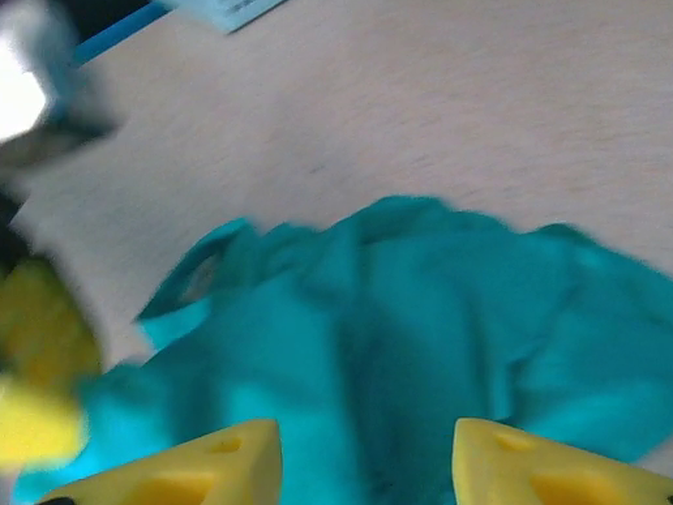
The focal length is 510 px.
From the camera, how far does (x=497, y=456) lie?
0.240 feet

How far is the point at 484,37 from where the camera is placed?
0.484 m

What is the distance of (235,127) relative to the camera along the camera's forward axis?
481mm

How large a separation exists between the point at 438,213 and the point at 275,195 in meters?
0.139

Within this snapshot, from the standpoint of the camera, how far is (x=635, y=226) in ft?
1.050

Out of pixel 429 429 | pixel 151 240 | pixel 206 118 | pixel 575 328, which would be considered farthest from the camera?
pixel 206 118

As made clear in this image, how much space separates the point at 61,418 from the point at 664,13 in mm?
550

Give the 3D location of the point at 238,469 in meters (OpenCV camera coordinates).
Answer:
(-0.014, 0.030, 0.072)

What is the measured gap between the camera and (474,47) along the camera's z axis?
477mm

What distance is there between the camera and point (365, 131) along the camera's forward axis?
43.6 cm

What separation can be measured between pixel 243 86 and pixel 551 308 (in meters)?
0.381

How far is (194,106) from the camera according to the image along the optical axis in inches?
20.37

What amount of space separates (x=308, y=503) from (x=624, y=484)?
4.70 inches

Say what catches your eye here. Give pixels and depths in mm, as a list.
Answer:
- shirt [462, 329]: 259 mm

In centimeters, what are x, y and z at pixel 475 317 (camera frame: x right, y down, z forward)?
(7.3, 3.4, 26.5)

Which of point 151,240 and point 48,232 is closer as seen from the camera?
point 151,240

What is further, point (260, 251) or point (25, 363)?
point (260, 251)

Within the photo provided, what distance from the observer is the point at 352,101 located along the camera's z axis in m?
0.466
